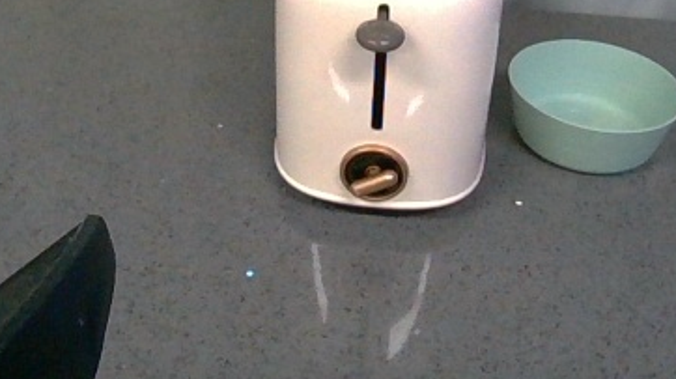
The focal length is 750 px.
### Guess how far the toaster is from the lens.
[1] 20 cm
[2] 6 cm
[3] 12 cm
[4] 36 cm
4

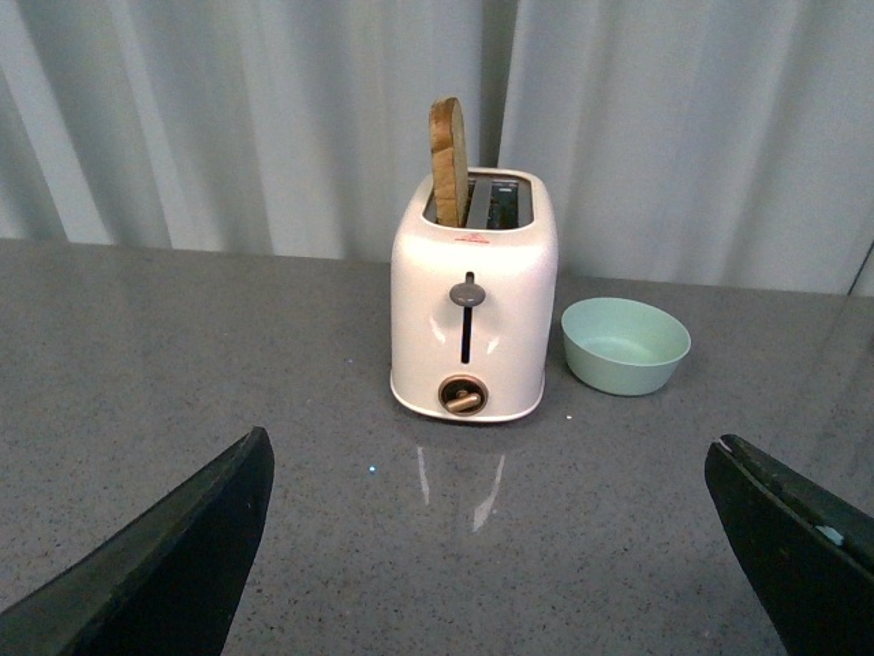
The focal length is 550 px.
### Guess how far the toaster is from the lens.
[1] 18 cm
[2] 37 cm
2

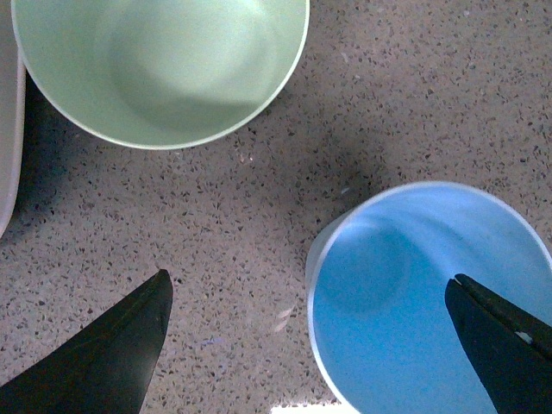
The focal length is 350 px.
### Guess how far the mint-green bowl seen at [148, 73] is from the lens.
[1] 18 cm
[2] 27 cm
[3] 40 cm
1

